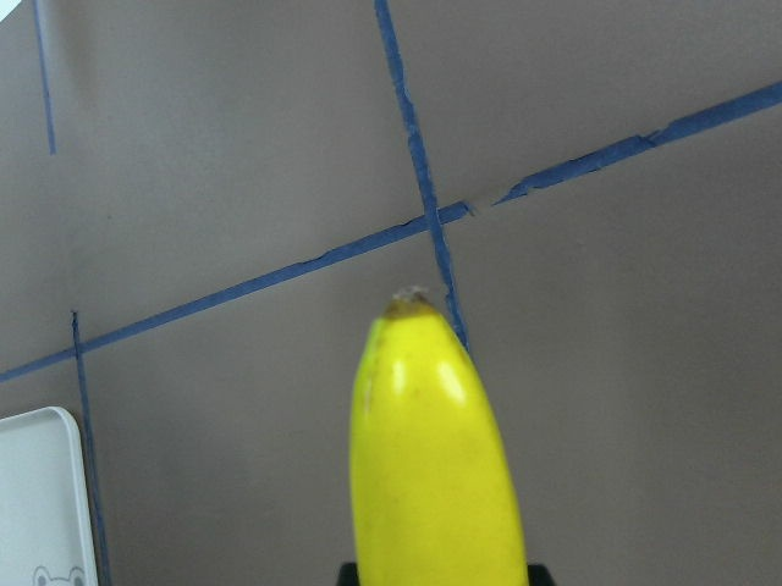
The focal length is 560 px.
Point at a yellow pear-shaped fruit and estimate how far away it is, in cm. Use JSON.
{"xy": [435, 507], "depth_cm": 11.7}
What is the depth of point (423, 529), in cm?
11.7
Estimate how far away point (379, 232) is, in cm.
37.3
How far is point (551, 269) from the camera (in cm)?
31.5
